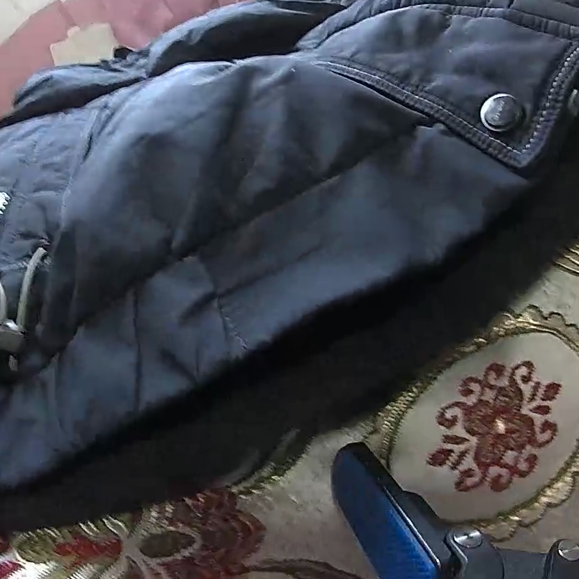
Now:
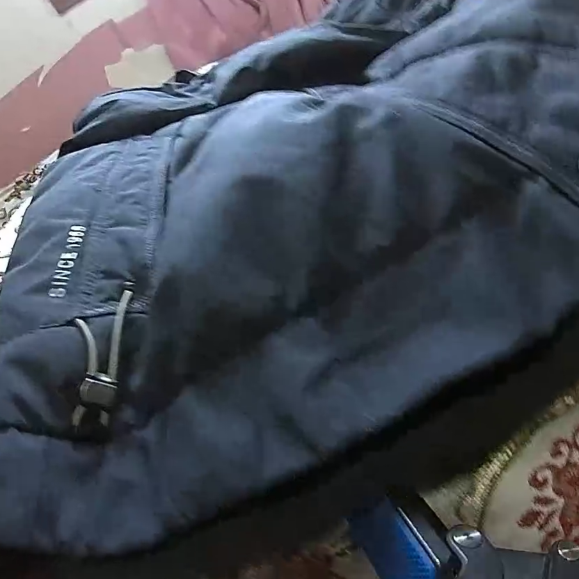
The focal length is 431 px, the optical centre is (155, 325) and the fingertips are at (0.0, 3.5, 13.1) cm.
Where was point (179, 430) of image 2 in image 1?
[72, 367]
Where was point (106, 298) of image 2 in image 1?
[22, 256]
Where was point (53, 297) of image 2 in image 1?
out of view
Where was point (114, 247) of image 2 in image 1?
[33, 211]
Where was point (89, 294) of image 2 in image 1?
[7, 254]
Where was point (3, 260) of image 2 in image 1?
out of view
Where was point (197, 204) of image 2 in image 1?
[99, 163]
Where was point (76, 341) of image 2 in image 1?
out of view
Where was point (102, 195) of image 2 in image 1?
[28, 165]
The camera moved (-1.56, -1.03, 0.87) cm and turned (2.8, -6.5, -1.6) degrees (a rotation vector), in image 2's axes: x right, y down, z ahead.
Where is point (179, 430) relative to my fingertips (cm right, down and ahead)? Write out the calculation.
In image 1: (72, 367)
Lens distortion: small
Corrected for the turn = (72, 367) rotated by (-2.8, 6.5, 1.6) degrees = (120, 386)
Parallax in x = 120 - 179 = -59 px
Pixels from centre = 120 - 155 = -35 px
Depth = (focal length × move right - pixels from centre × move ahead) / parallax = (431 × (-1.56) - (-35) × 0.87) / (-59) = (-672.36 - (-30.45)) / (-59) = -641.91 / (-59) = 10.9 cm
Right of the camera = (x - centre x) × depth / focal length = (179 - 155) × 10.9 / 431 = 0.6 cm
Down from the camera = (y - centre y) × depth / focal length = (430 - 325) × 10.9 / 431 = 2.7 cm
From the fingertips = (right, down, depth) - fingertips = (0.6, 2.7, 10.9) - (0.0, 3.5, 13.1) = (0.6, -0.8, -2.2) cm
If I closed now, would that point be between the fingertips? maybe
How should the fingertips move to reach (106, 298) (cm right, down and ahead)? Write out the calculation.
In image 1: (22, 256)
Lens distortion: too large to triangulate
Depth by eye ≈ 16.4 cm
Right of the camera = (x - centre x) × depth / focal length = (106 - 155) × 16.4 / 431 = -1.9 cm
Down from the camera = (y - centre y) × depth / focal length = (298 - 325) × 16.4 / 431 = -1.0 cm
From the fingertips = (right, down, depth) - fingertips = (-1.9, -1.0, 16.4) - (0.0, 3.5, 13.1) = (-1.9, -4.5, 3.3) cm
If I closed now, would that point be between the fingertips? no
